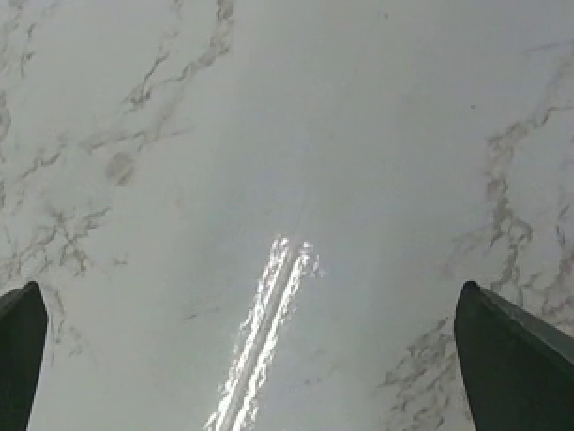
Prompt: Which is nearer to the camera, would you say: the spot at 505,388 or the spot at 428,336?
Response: the spot at 505,388

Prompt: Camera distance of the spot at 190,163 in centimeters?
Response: 28.5 cm

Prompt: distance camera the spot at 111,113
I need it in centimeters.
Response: 29.9 cm

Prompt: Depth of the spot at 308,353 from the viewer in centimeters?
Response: 26.0 cm

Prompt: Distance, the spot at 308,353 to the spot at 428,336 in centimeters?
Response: 4.2 cm

